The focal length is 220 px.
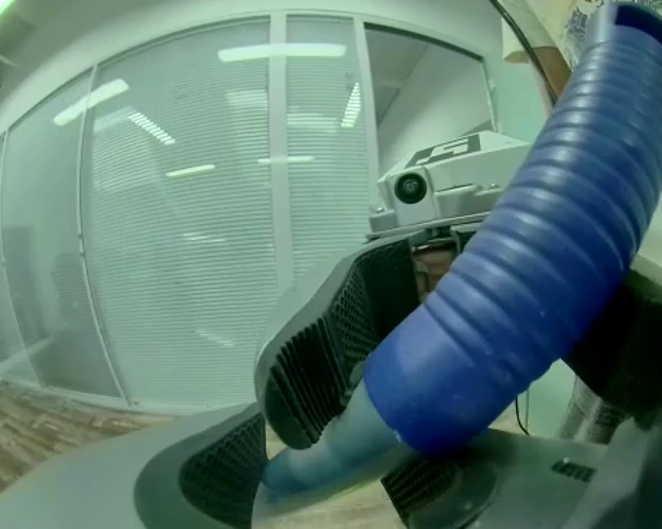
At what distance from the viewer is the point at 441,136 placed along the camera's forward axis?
8.097ft

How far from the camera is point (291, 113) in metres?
1.018

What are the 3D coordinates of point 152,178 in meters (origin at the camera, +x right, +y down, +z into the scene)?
(-0.930, -0.492, 0.938)

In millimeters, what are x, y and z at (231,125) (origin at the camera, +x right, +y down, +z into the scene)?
(-486, -727, 980)

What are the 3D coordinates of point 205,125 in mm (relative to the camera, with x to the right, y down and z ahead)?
(-625, -745, 958)

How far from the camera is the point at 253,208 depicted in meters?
1.040

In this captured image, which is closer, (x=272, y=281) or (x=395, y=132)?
(x=272, y=281)

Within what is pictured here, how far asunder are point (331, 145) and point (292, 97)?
1.089ft

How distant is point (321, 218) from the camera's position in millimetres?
1098

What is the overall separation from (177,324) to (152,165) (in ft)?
2.915

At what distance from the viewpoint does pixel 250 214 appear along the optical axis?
104.0 centimetres

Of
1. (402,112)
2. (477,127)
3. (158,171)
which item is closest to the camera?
(158,171)

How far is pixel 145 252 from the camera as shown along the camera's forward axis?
3.169 ft

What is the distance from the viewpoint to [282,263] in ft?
3.544

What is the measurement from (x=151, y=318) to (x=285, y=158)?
45.36 inches

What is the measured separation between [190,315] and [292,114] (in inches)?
46.84

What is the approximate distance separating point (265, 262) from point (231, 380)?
29.45 inches

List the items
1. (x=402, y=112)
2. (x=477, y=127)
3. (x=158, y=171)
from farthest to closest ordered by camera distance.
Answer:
(x=402, y=112)
(x=477, y=127)
(x=158, y=171)

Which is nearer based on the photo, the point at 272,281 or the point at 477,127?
the point at 272,281

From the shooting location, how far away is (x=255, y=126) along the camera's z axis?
999 millimetres

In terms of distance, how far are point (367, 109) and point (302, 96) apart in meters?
0.342

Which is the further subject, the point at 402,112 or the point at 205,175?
the point at 402,112

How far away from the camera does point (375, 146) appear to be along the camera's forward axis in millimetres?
1092
